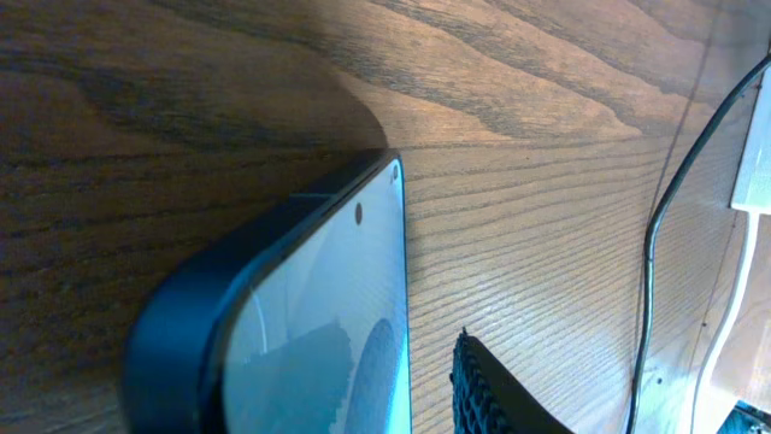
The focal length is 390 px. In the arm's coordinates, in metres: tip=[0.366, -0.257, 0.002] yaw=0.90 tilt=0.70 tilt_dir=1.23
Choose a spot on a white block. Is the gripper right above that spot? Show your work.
White block: at (754, 169)
Going straight down, the gripper lands at: (382, 354)
Gap right in the image ≈ 0.361 m
Gap up in the image ≈ 0.022 m
Image right, in the arm's axes = (cos(yaw), sin(yaw)) = (cos(0.90), sin(0.90)) = (0.622, 0.783)
Image up, in the arm's axes = (-sin(yaw), cos(yaw)) = (-0.783, 0.622)
Move = gap right * image right + gap up * image up = 0.361 * (0.622, 0.783) + 0.022 * (-0.783, 0.622) = (0.207, 0.296) m
Target = tip + move = (0.366, -0.257) + (0.207, 0.296) = (0.573, 0.039) m
Length of the move = sqrt(0.207^2 + 0.296^2) = 0.361 m
Lined up (within 0.02 m)? 0.361 >= 0.02, so no
